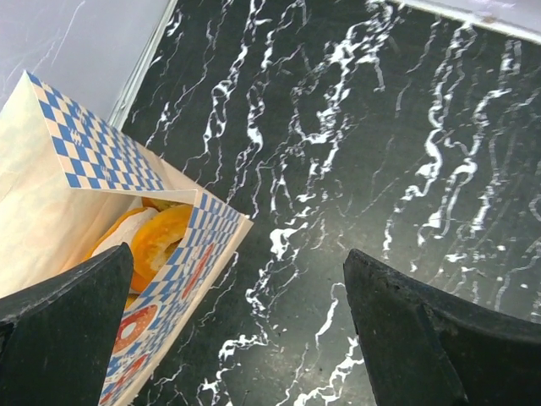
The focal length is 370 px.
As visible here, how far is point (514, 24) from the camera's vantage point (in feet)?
1.56

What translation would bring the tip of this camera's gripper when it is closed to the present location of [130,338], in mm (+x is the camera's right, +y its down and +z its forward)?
(-77, 68, 81)

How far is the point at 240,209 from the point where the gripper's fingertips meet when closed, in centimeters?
32.2

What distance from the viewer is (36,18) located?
1.124ft

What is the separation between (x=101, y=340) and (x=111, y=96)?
0.46 meters

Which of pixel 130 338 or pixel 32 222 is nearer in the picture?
pixel 130 338

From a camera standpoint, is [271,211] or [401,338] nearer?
[401,338]

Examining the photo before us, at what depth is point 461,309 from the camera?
0.273 feet

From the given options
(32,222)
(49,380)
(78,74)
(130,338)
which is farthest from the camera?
(78,74)

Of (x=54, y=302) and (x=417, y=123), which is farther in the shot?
(x=417, y=123)

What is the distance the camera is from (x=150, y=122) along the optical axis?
1.600 feet

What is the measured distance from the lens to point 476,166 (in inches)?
18.14

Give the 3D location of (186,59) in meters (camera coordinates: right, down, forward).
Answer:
(-0.116, -0.197, 0.495)

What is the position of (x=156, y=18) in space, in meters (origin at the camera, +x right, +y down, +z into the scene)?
(-0.162, -0.262, 0.507)

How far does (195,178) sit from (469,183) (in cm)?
33.9

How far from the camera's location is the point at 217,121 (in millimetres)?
483

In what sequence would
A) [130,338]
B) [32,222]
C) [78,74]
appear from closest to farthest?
[130,338] < [32,222] < [78,74]

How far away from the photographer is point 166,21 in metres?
0.51

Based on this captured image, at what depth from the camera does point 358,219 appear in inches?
18.13

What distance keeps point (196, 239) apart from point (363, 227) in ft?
0.91

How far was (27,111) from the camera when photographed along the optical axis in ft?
0.72

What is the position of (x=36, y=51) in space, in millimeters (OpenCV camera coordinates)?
(-241, -157, 357)

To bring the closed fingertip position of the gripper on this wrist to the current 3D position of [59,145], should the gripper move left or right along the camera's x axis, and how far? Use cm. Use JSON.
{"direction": "left", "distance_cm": 11.3}

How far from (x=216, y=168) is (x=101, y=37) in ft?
0.71

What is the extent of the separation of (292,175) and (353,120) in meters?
0.10

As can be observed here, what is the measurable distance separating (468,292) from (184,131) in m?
0.40

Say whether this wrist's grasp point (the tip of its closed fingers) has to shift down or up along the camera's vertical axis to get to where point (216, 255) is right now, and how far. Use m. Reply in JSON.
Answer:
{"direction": "down", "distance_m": 0.030}
